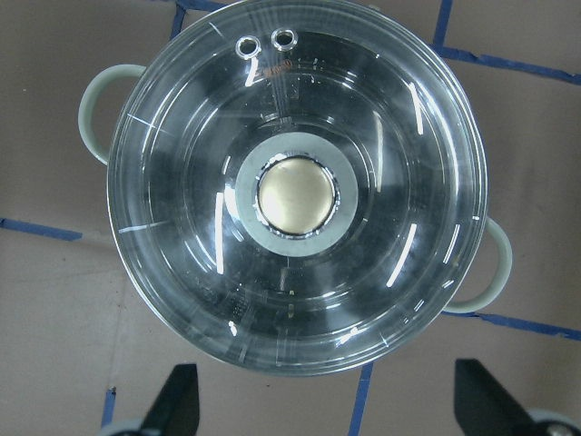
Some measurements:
How far must you still advance to be level with the lid located at (297, 172) in m? A rough figure will do. Answer: about 0.06 metres
If the jaws kept going straight ahead, would they pass within 0.038 metres of the lid located at (297, 172)? Return a boolean. Answer: false
